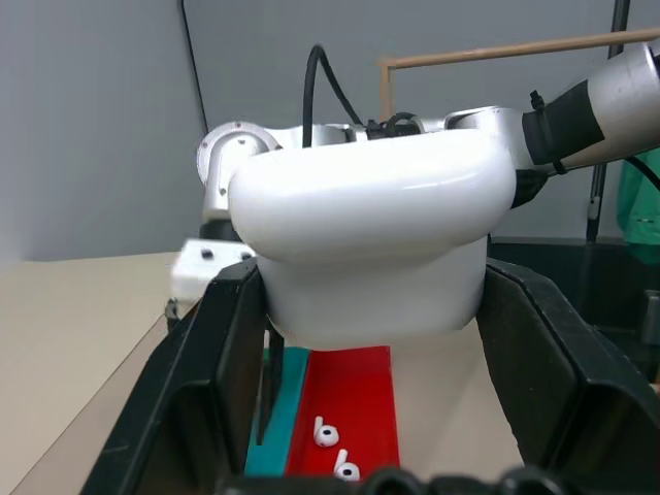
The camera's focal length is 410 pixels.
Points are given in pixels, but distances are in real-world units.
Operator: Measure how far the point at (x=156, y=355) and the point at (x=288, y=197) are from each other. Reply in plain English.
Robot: Going straight from the point at (x=156, y=355) to the point at (x=288, y=197) covers 3.4 cm.
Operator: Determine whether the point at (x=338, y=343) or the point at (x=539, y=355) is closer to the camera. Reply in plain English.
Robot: Between the point at (x=338, y=343) and the point at (x=539, y=355), the lens is nearest to the point at (x=539, y=355).
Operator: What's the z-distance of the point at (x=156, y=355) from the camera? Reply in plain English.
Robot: The point at (x=156, y=355) has a depth from the camera of 6.5 cm.
